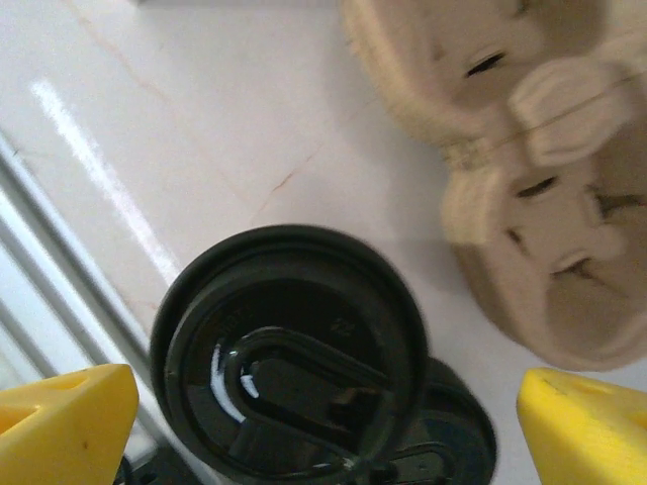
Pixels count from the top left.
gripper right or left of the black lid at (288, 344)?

right

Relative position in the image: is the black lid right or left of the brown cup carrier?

left

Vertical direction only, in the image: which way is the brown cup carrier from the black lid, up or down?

up

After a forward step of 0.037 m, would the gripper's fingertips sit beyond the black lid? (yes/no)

Yes

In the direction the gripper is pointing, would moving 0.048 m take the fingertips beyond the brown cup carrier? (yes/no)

No

